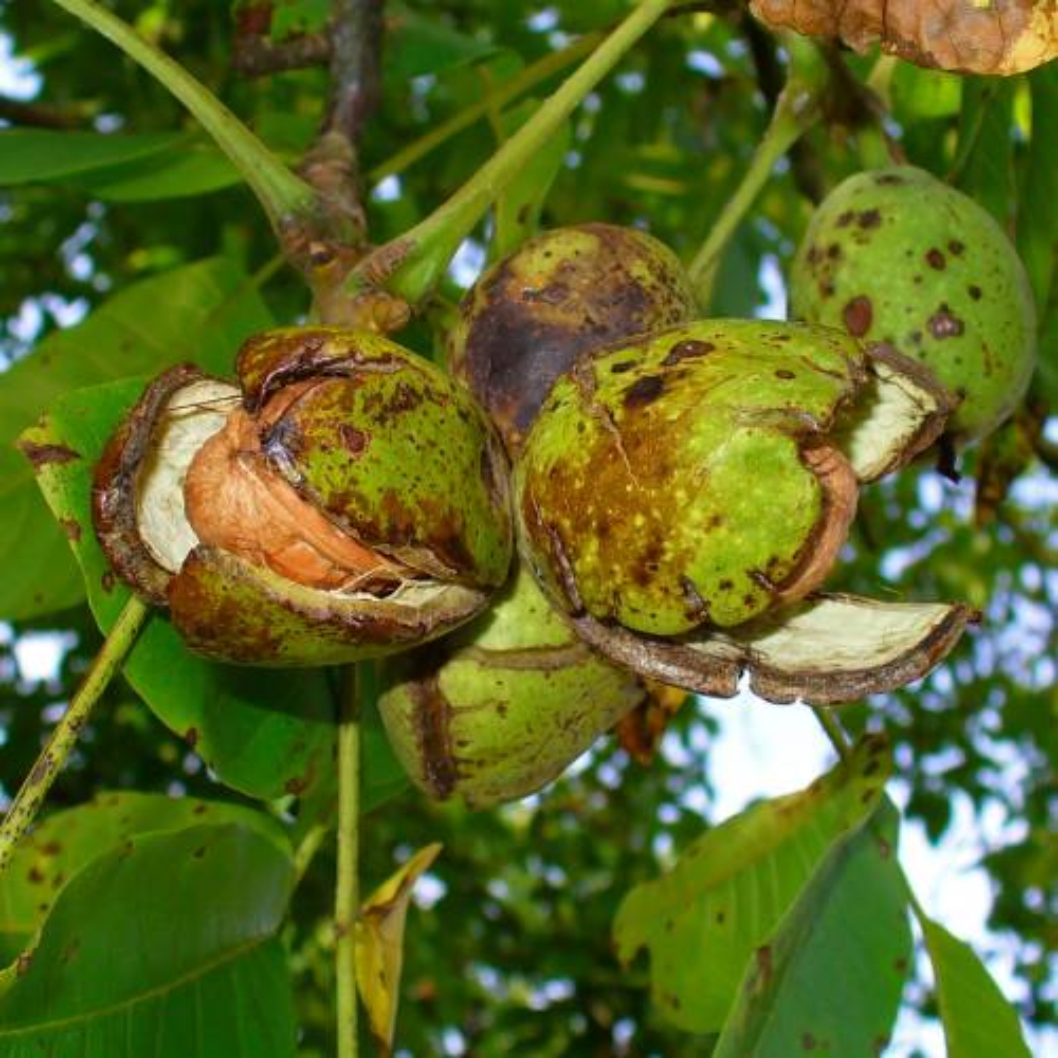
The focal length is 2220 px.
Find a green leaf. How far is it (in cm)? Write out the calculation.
Pixel: (202, 692)
Edge pixels: (37, 430), (367, 807)
Span in the image = sqrt((367 - 37)^2 + (807 - 430)^2) = 501 px
Actual span: about 8.6 cm
Distance = focal length * actual span / span in the image = 2220 * 8.6 / 501 = 38.1 cm
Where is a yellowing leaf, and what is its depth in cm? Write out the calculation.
Pixel: (386, 944)
Edge pixels: (379, 1050), (420, 849)
Span in the image = sqrt((420 - 379)^2 + (1050 - 849)^2) = 205 px
Actual span: about 3.5 cm
Distance = focal length * actual span / span in the image = 2220 * 3.5 / 205 = 37.9 cm
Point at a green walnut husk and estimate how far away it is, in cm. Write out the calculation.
Pixel: (726, 506)
Edge pixels: (540, 413), (963, 625)
Span in the image = sqrt((963 - 540)^2 + (625 - 413)^2) = 473 px
Actual span: about 6.8 cm
Distance = focal length * actual span / span in the image = 2220 * 6.8 / 473 = 31.9 cm
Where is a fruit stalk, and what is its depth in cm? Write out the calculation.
Pixel: (762, 163)
Edge pixels: (695, 293), (817, 53)
Span in the image = sqrt((817 - 695)^2 + (293 - 53)^2) = 269 px
Actual span: about 5.0 cm
Distance = focal length * actual span / span in the image = 2220 * 5.0 / 269 = 41.3 cm
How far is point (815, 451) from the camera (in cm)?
32.1
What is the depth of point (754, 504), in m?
0.312
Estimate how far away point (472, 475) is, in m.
0.330
